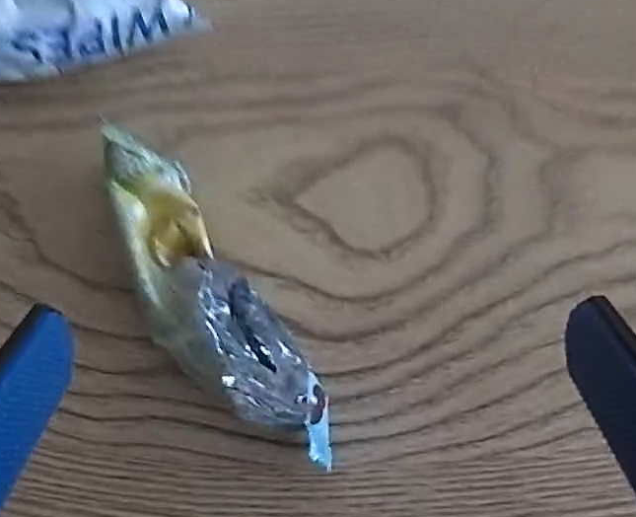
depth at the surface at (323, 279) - 16.0 centimetres
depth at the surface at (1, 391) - 8.4 centimetres
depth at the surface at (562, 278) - 16.0 centimetres
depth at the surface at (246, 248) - 16.4 centimetres
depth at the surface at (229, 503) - 13.8 centimetres
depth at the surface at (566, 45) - 19.4 centimetres
